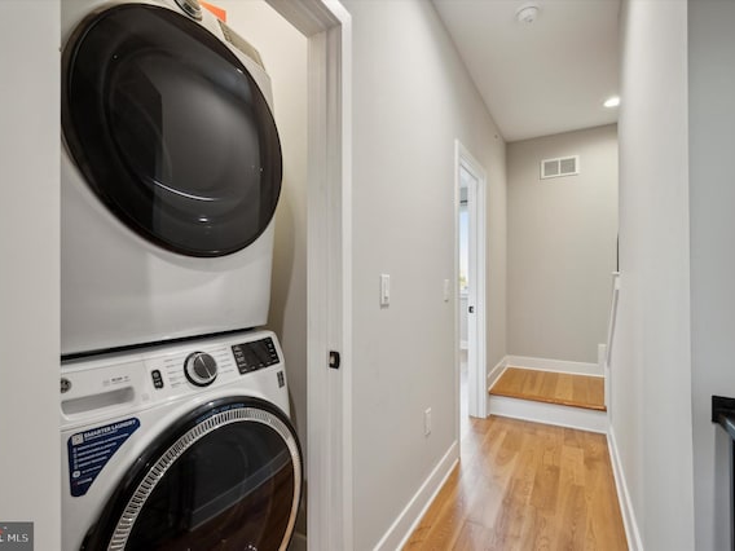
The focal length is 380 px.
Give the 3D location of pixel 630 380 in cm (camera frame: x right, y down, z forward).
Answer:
(123, 49, 180)

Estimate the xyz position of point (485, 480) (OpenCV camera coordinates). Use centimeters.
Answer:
(70, 122, 227)

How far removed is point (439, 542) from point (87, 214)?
74.1 inches

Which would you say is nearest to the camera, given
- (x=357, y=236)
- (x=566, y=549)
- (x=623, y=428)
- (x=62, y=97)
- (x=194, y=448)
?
(x=62, y=97)

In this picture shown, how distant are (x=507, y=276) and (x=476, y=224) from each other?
1.25m

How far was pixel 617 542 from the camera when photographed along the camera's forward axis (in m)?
1.75

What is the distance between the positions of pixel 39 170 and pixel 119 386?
1.56 feet

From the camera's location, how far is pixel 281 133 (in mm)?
1513

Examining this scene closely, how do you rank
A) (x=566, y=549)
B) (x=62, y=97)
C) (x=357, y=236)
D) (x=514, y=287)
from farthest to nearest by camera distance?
(x=514, y=287), (x=566, y=549), (x=357, y=236), (x=62, y=97)

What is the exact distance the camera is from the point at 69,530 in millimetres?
656

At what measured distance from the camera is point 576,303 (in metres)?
3.99

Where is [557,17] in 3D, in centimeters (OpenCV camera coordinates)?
(111, -151, 224)

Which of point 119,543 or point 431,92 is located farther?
point 431,92

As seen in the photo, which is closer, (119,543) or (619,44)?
(119,543)

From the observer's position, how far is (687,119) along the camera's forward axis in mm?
875

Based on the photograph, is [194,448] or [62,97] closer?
[62,97]

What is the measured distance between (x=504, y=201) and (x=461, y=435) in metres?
2.51

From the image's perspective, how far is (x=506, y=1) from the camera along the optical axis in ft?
6.95

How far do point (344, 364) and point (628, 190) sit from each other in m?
1.75

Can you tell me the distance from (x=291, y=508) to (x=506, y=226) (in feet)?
12.5

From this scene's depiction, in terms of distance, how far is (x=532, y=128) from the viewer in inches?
153

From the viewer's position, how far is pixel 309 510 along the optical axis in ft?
4.32

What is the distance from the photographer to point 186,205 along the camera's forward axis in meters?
0.91
